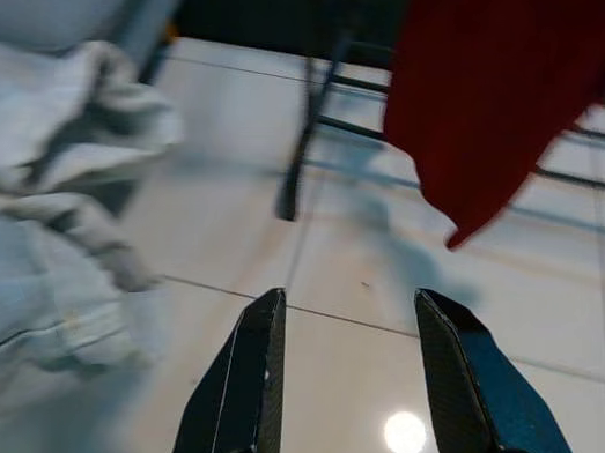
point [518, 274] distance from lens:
849 millimetres
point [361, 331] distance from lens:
799 millimetres
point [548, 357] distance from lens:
776 millimetres
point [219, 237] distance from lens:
880 millimetres
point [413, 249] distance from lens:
876 millimetres
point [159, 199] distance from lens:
919 millimetres
